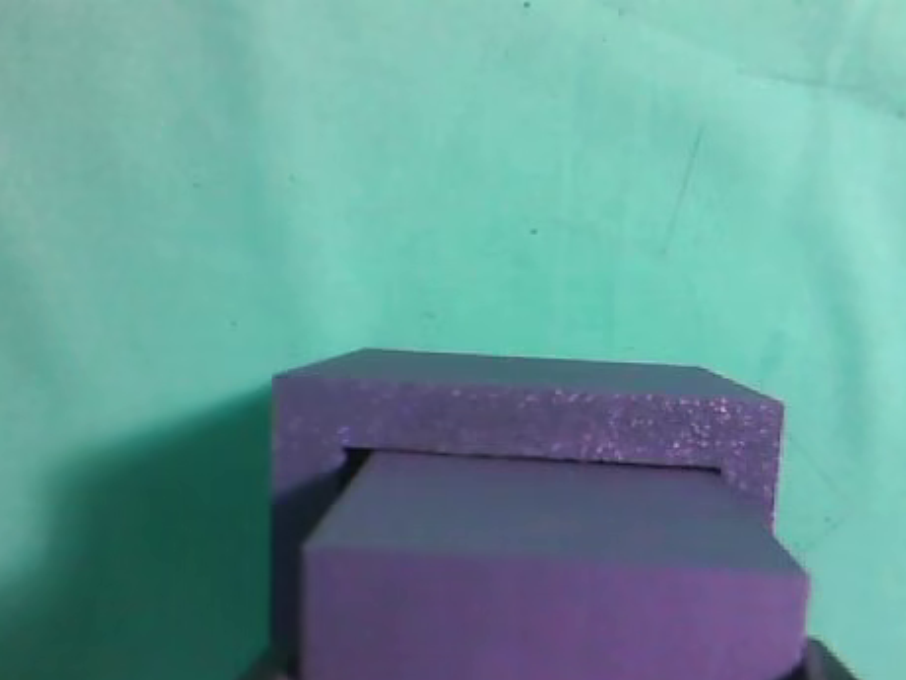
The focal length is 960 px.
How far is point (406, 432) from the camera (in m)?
0.15
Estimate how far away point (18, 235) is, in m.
0.22
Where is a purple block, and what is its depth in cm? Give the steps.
Pixel: (528, 625)
Opposite edges: (301, 671), (782, 677)
Apparent size = sqrt((782 - 301)^2 + (677 - 671)^2) = 481 px
Actual size: about 5.1 cm
Depth = focal length * actual size / apparent size = 960 * 5.1 / 481 = 10.2 cm
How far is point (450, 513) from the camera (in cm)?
11.4
